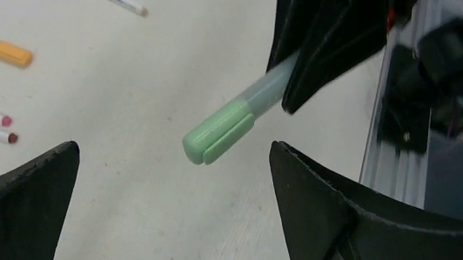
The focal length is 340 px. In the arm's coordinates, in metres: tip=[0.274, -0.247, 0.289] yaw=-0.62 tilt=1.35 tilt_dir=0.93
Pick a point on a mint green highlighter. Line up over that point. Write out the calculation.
Mint green highlighter: at (232, 121)
Spot straight below the gripper: (156, 227)
Offset right in the picture ~ 0.035 m
Offset up in the picture ~ 0.030 m
Picture right, in the arm's axes = (cos(yaw), sin(yaw)) = (cos(-0.62), sin(-0.62)) = (0.814, -0.581)
Picture up, in the arm's axes = (-sin(yaw), cos(yaw)) = (0.581, 0.814)
Move = offset right * picture right + offset up * picture up = 0.035 * (0.814, -0.581) + 0.030 * (0.581, 0.814) = (0.046, 0.004) m
New position = tip + move = (0.274, -0.247) + (0.046, 0.004) = (0.320, -0.243) m
Distance to move = sqrt(0.046**2 + 0.004**2) = 0.046 m
Lined up to begin with (within 0.02 m)? 0.046 >= 0.02, so no
